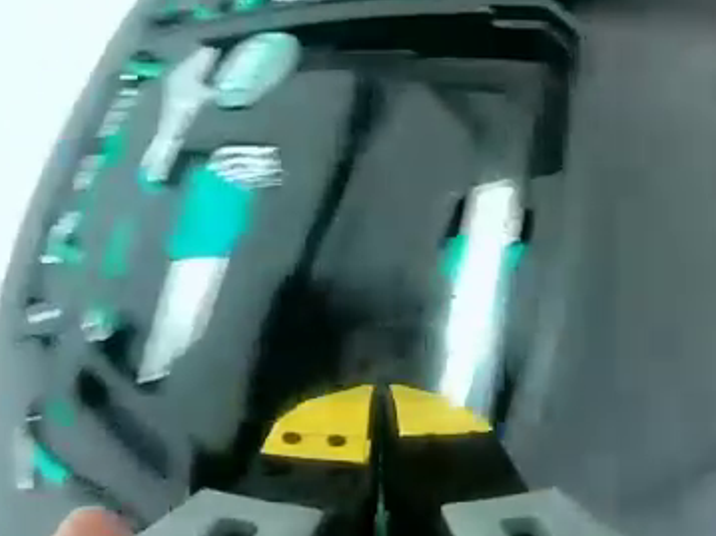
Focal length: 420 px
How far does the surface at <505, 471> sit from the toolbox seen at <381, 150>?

about 136 millimeters

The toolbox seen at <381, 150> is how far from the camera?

about 172 millimeters

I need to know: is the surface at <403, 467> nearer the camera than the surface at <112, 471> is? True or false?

true

